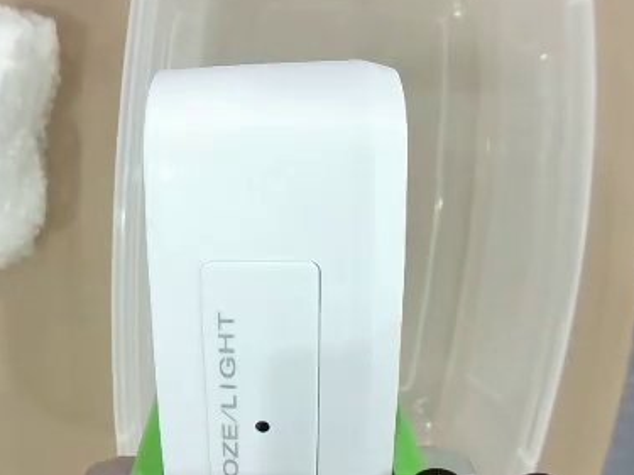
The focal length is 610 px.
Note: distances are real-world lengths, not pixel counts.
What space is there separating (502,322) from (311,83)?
269mm

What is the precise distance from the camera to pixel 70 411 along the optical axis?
0.38 meters

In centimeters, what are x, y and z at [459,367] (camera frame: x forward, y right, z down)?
(37.4, 9.0, 8.1)

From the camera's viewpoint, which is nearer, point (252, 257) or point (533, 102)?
point (252, 257)

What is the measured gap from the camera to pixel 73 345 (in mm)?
374

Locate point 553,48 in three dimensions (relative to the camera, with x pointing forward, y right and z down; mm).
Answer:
(281, 118, -93)

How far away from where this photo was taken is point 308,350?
102 millimetres

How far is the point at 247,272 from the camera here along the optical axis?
3.89 inches

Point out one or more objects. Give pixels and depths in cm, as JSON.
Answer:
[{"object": "bare white rounded plastic clock", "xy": [269, 213], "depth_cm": 9.7}]

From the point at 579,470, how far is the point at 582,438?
1.04 inches

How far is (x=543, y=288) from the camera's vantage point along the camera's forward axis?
289mm

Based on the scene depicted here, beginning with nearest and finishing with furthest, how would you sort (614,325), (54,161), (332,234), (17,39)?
(332,234) → (17,39) → (54,161) → (614,325)

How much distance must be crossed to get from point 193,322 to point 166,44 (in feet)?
0.71

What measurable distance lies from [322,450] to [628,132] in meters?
0.35

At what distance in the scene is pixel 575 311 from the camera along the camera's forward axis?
0.38 m

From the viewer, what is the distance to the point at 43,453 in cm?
38.4

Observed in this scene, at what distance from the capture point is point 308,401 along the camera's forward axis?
104 mm

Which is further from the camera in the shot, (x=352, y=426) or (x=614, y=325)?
(x=614, y=325)
